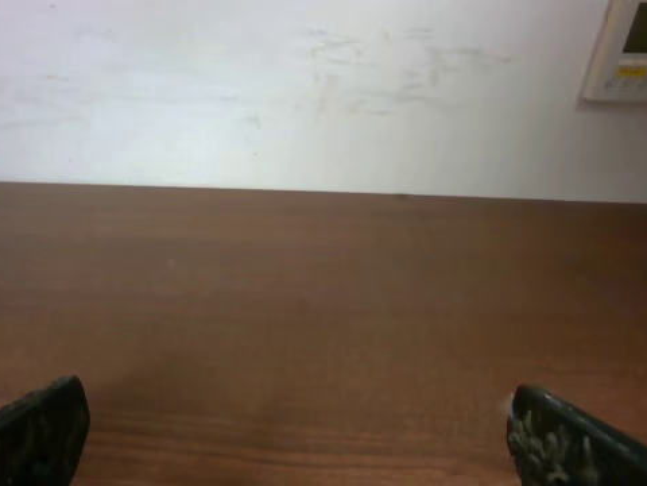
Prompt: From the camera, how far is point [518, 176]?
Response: 0.628 metres

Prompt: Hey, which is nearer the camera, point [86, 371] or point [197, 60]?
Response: point [86, 371]

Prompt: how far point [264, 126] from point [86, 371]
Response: 0.381 metres

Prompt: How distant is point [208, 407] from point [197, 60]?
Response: 0.427 metres

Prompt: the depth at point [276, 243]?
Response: 0.498 metres

